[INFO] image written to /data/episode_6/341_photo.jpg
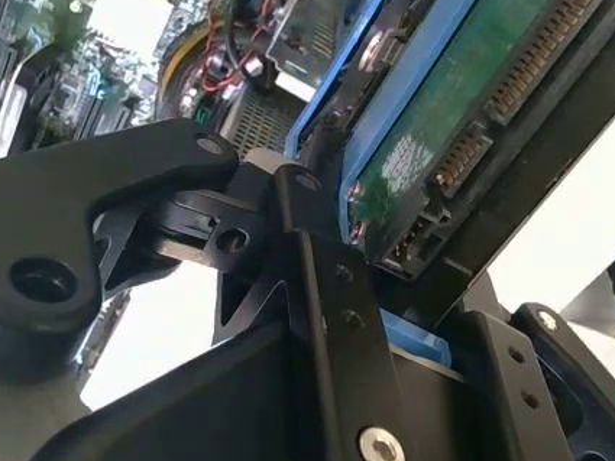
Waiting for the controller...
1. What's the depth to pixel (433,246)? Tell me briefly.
Maybe 10.8 cm.
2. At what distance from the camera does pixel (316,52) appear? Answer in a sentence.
It's 28.2 cm away.
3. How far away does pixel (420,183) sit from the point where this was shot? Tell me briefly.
10.8 cm from the camera.
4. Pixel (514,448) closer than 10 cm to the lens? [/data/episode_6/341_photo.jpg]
Yes
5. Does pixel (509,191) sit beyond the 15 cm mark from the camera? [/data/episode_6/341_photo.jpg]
No
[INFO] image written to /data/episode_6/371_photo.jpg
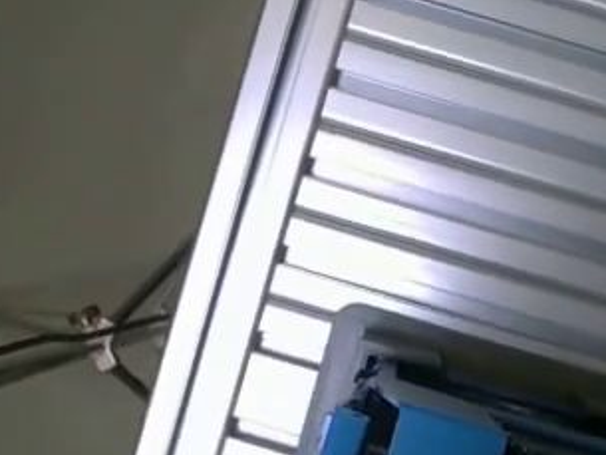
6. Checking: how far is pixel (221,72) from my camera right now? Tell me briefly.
Around 119.0 cm.
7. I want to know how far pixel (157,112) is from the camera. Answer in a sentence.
I'd say 119.9 cm.
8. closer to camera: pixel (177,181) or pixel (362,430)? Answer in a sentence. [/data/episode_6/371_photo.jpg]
Pretty sure it's pixel (362,430).
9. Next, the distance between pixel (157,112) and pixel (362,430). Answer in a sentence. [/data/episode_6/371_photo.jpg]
They're about 106.4 cm apart.
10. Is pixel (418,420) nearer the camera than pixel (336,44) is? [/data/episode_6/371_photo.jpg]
Yes
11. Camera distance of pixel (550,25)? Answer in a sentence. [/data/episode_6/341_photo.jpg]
The depth is 9.0 cm.
